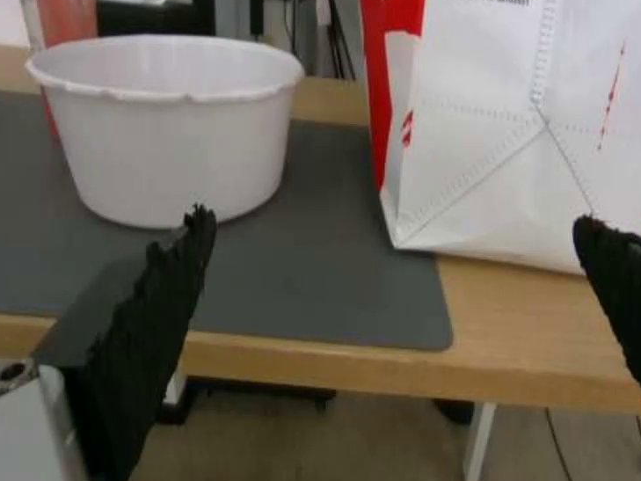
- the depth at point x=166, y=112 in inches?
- 12.7 in
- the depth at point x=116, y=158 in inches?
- 13.6 in
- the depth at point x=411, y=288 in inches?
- 13.0 in
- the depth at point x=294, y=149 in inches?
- 21.2 in
